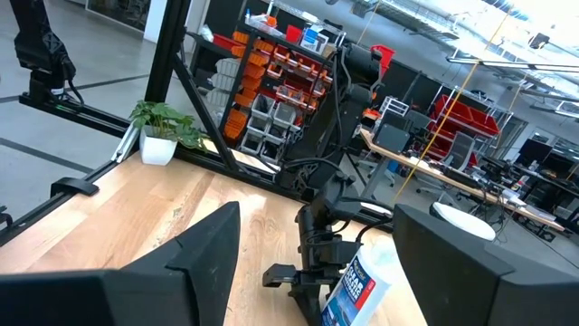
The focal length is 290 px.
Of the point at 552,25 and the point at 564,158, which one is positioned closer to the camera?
the point at 552,25

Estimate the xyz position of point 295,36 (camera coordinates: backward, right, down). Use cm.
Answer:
(-238.6, 4.0, -106.2)

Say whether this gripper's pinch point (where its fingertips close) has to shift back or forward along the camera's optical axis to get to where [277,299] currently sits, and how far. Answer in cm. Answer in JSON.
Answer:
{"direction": "forward", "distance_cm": 34.3}

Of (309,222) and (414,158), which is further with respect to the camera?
(414,158)

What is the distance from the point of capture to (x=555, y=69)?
444.1cm

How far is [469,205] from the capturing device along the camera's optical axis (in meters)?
4.615

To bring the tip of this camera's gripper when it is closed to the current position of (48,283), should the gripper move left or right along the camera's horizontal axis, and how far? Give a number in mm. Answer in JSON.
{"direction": "left", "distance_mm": 39}

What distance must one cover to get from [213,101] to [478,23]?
14.548ft

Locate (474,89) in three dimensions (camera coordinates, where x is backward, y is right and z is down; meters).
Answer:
(-5.184, 3.287, -1.384)

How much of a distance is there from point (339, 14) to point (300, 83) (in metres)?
3.198

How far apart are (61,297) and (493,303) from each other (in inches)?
2.98

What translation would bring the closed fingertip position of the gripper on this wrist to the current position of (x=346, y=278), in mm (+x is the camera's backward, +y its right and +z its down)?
(-280, 65, 130)

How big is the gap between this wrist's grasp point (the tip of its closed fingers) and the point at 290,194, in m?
0.670

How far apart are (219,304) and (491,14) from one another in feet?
19.660

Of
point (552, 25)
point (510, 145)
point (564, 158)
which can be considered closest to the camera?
point (552, 25)

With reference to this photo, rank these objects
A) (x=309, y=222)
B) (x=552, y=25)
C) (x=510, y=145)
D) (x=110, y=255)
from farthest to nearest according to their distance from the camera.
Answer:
(x=510, y=145) > (x=552, y=25) > (x=309, y=222) > (x=110, y=255)

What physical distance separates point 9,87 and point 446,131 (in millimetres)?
5495

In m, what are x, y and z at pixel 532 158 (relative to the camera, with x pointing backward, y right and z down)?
(-4.727, 3.948, -0.128)

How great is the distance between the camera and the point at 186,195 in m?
0.605

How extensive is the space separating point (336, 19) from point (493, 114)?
321.8 centimetres

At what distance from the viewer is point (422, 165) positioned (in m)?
2.449

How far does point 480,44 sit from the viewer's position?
4799 mm

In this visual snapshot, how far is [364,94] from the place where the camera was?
1.635ft

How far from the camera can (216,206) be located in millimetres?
614

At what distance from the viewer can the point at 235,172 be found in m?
0.750

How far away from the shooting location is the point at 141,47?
506.3cm

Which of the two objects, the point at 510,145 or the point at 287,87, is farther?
the point at 510,145
